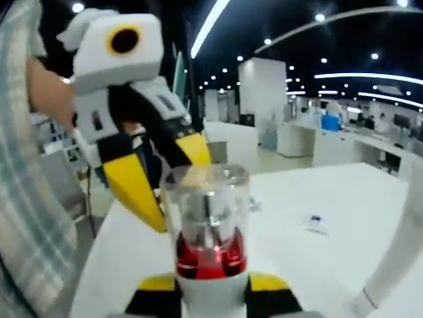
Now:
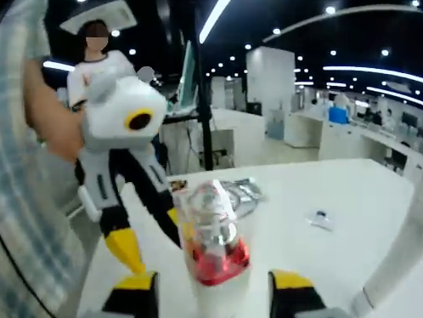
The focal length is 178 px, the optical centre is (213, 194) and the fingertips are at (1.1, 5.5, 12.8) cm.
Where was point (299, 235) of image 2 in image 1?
[294, 241]
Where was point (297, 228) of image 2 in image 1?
[292, 233]
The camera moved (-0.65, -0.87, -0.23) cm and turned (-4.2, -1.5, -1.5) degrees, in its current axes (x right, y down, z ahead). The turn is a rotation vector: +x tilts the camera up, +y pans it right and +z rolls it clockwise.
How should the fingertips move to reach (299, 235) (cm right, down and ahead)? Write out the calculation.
In image 1: (294, 241)
Lens distortion: too large to triangulate
Estimated depth: about 28.1 cm
Right of the camera: about 15.1 cm
Down from the camera: about 7.3 cm
Offset = (right, down, depth) - fingertips = (15.1, 7.3, 28.1) - (1.1, 5.5, 12.8) = (14.0, 1.8, 15.3) cm
Would closing now pinch that exact spot? no
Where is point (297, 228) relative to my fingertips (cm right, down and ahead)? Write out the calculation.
In image 1: (292, 233)
Lens distortion: too large to triangulate
Estimated depth: about 29.9 cm
Right of the camera: about 15.5 cm
Down from the camera: about 6.3 cm
Offset = (right, down, depth) - fingertips = (15.5, 6.3, 29.9) - (1.1, 5.5, 12.8) = (14.4, 0.8, 17.1) cm
Would closing now pinch that exact spot? no
